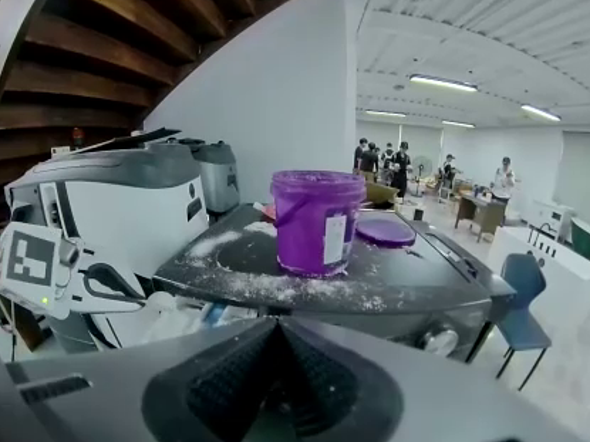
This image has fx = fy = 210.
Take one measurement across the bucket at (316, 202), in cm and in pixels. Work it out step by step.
Physical span ≈ 12.8 cm
Edge pixels: (276, 223), (354, 223)
Span in pixels = 354 - 276 = 78 px
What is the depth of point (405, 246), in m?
0.46
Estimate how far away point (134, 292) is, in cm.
26.2
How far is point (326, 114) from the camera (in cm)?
156.2
